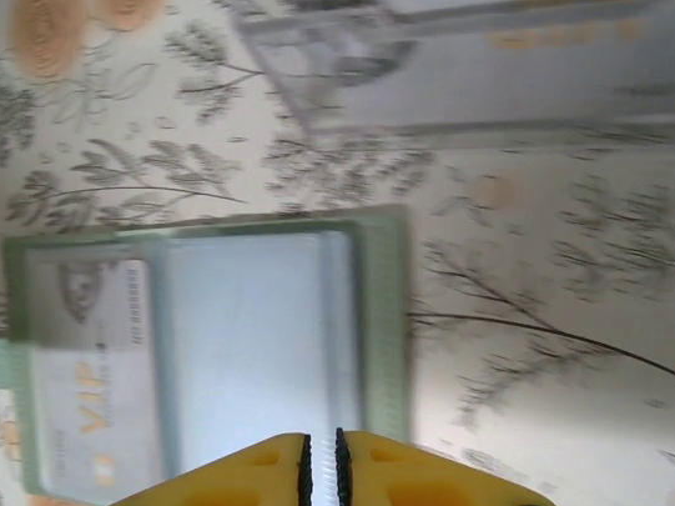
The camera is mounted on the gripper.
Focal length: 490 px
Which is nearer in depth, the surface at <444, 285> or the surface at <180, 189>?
the surface at <444, 285>

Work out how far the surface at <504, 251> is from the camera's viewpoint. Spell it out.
one hundred twenty-eight millimetres

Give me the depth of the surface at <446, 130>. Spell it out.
one hundred thirty-two millimetres

